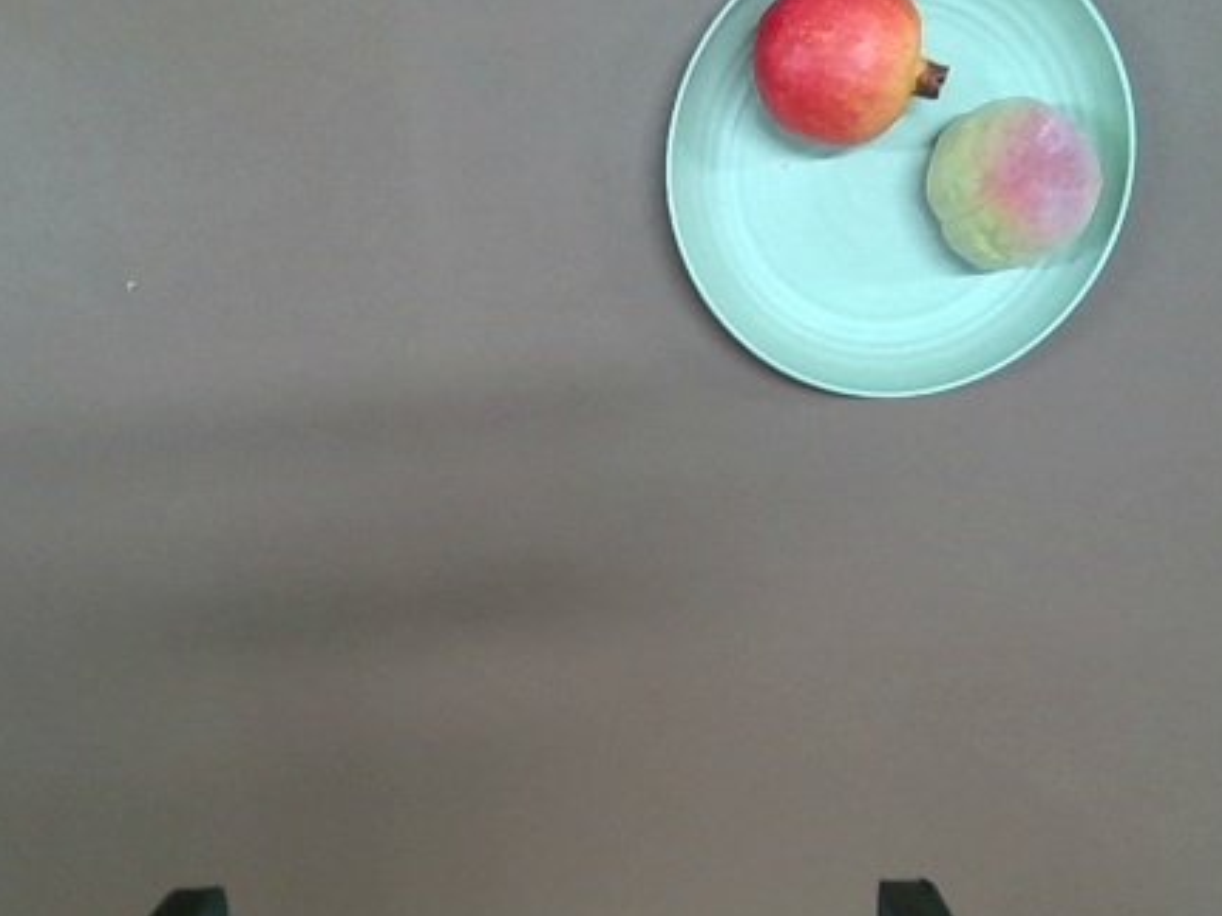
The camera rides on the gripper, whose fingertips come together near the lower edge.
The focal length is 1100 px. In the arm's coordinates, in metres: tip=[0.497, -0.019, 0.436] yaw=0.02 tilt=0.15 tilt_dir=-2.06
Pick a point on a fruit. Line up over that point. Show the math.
Fruit: pixel (837, 43)
Spot straight below the gripper: (657, 414)
Gap right in the image ≈ 0.081 m
Gap up in the image ≈ 0.173 m
Image right, in the arm's axes = (cos(yaw), sin(yaw)) = (cos(0.02), sin(0.02)) = (1.000, 0.020)
Image up, in the arm's axes = (-sin(yaw), cos(yaw)) = (-0.020, 1.000)
Move = gap right · image right + gap up · image up = 0.081 · (1.000, 0.020) + 0.173 · (-0.020, 1.000) = (0.078, 0.175) m
Goal = tip + move = (0.497, -0.019) + (0.078, 0.175) = (0.575, 0.156) m
Length of the move = √(0.078² + 0.175²) = 0.192 m
Lined up before the move (within 0.02 m)? 0.192 ≥ 0.02, so no
